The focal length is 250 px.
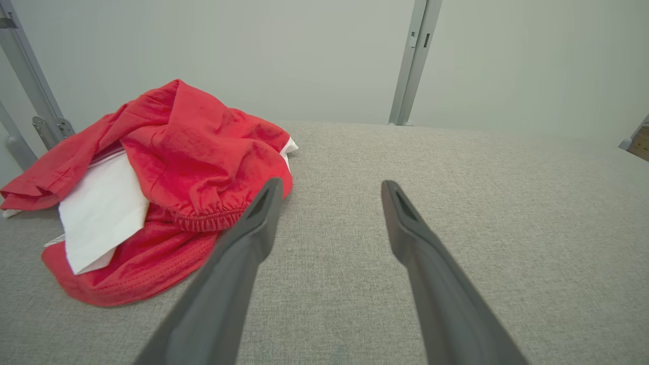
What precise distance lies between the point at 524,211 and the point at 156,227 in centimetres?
35.0

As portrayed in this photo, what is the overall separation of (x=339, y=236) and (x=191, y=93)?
7.05 inches

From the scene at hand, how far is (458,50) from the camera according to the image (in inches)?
25.05

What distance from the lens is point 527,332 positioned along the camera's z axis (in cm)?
16.5

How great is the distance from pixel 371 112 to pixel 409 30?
215mm

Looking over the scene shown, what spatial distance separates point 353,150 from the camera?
1.113 ft

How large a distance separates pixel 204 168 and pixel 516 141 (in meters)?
0.46

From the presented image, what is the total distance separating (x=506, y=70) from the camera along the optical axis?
69.4 cm

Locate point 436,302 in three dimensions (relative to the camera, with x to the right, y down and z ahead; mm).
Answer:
(29, 34, 64)

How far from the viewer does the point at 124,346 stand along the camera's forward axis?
0.14 m

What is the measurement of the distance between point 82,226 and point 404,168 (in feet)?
1.02

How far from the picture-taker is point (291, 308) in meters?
0.17

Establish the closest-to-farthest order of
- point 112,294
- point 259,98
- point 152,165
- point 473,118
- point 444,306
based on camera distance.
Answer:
point 444,306
point 112,294
point 152,165
point 259,98
point 473,118

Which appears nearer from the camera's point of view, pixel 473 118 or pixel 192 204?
pixel 192 204

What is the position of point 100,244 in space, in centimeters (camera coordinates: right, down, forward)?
(-15.6, 4.8, 16.4)

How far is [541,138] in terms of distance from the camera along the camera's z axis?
1.361 feet

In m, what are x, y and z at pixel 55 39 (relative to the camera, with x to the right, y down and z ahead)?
(-0.510, -0.255, 0.429)

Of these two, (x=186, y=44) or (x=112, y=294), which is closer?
(x=112, y=294)

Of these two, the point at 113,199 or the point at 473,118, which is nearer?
the point at 113,199

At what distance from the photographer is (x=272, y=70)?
0.56m

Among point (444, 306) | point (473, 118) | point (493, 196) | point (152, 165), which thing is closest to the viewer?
point (444, 306)

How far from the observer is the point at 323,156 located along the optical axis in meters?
0.32

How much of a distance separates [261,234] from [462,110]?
0.83 metres
